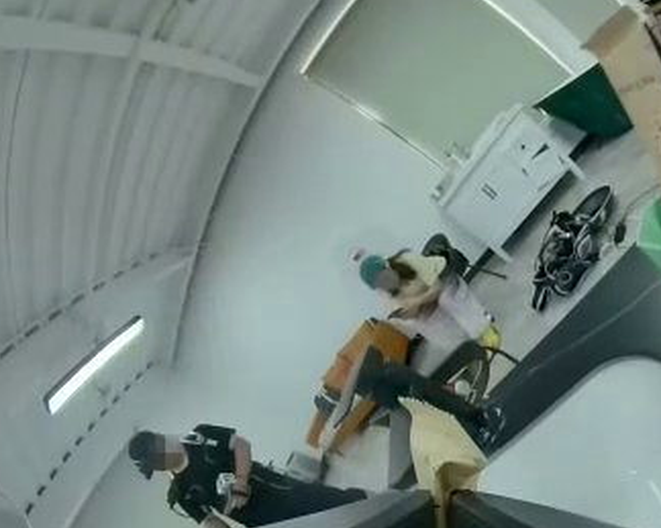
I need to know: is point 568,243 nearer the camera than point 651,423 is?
no
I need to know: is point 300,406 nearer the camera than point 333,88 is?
no
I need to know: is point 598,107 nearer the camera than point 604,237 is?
no
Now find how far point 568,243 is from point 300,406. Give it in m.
3.79 metres
